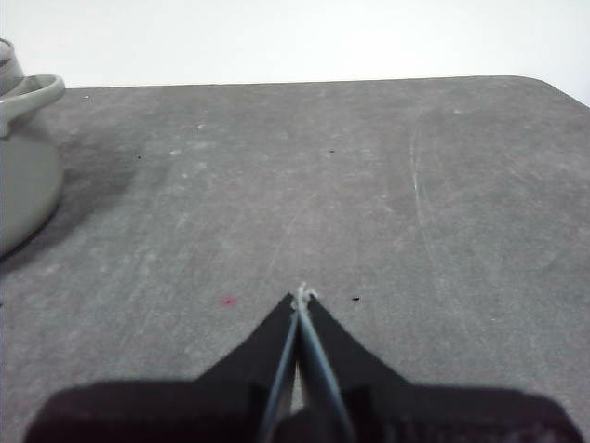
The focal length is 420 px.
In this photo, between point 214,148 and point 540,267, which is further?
point 214,148

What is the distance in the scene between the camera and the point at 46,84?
32.7cm

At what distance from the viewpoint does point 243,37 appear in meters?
0.674

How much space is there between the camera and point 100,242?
35.4 cm

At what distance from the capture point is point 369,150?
0.486 m

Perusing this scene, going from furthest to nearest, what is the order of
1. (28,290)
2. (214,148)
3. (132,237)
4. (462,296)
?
(214,148) → (132,237) → (28,290) → (462,296)

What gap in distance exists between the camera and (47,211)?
359 millimetres

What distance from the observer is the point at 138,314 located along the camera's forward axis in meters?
0.286

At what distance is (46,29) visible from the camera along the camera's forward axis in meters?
0.667

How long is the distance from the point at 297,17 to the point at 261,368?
0.671 m

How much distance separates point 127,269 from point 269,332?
256 millimetres

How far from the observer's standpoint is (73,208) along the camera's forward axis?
1.317 ft

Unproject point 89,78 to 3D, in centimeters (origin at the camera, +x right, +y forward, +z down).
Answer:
(-34.3, 71.2, -23.9)

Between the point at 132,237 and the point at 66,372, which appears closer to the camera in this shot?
the point at 66,372

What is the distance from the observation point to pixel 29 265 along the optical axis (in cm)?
33.2

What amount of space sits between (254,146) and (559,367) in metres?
0.375

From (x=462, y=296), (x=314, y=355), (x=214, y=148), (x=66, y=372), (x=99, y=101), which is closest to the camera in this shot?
(x=314, y=355)

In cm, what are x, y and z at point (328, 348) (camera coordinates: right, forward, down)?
(0.7, 9.2, 2.8)

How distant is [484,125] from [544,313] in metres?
0.331

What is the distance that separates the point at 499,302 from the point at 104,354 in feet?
0.836

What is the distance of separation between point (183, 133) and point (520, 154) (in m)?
0.403

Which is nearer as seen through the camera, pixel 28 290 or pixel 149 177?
pixel 28 290

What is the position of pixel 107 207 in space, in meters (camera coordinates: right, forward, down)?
(-0.176, 0.399, -0.014)
